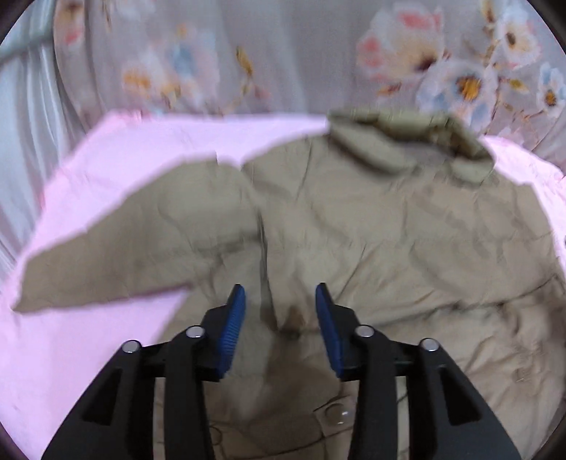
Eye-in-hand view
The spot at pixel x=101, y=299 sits 161 millimetres from the camera.
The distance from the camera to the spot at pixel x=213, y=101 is 411 millimetres.
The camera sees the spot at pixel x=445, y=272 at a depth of 149 millimetres.
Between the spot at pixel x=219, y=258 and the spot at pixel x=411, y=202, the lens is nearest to the spot at pixel x=219, y=258.
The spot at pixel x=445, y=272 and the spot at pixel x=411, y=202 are 89 millimetres apart.
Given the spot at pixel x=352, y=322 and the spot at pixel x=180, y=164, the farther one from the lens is the spot at pixel x=180, y=164.
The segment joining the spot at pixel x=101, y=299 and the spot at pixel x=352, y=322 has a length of 224 millimetres.
